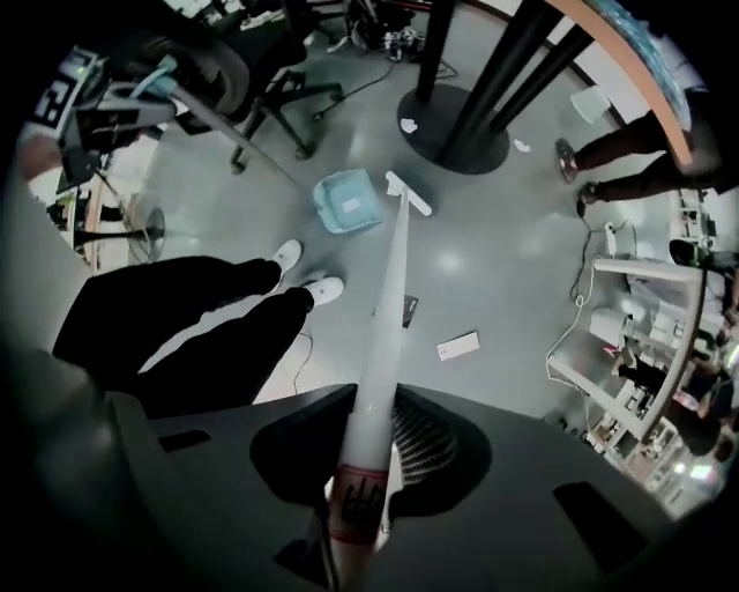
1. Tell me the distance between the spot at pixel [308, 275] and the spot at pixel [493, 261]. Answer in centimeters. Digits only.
85.7
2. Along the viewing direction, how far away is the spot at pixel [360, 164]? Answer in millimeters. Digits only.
652
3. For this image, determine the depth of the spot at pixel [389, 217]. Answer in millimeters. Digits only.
696
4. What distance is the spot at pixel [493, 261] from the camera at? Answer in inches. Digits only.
27.7
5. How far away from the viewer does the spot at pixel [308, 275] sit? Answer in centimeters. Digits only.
76.8
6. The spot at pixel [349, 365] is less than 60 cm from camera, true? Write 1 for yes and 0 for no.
0
